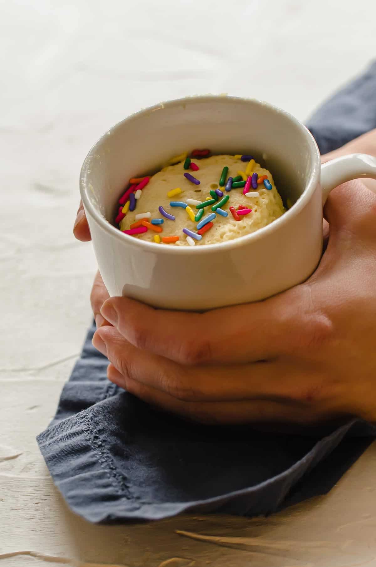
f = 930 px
Question: Depth of the mug rim from the viewer? Roughly is fine. Write numbers in words.
Answer: thirty-four centimetres

Question: Please tell me the depth of the mug cake as seen from the camera. Roughly is fine. Write numbers in words.
Answer: thirty-nine centimetres

Question: What's the depth of the spot at x=19, y=274 in this frame? Roughly is fine. Write numbers in words.
Answer: fifty-two centimetres

Question: How far does the camera sit from the spot at x=185, y=184? Roughly is fine. Write numbers in words.
Answer: forty centimetres

Question: Can you tell how far the spot at x=128, y=153 is from the camera? Roughly is fine. Write numbers in words.
Answer: forty centimetres

Question: distance camera the spot at x=189, y=161
Roughly is fine. Write numbers in words.
Answer: forty-one centimetres

